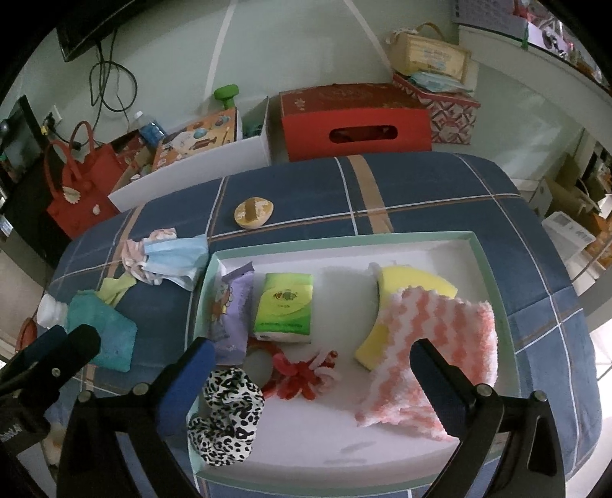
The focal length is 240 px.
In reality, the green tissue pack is 4.6 centimetres wide.
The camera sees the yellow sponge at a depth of 20.0 centimetres.
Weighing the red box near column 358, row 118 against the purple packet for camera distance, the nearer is the purple packet.
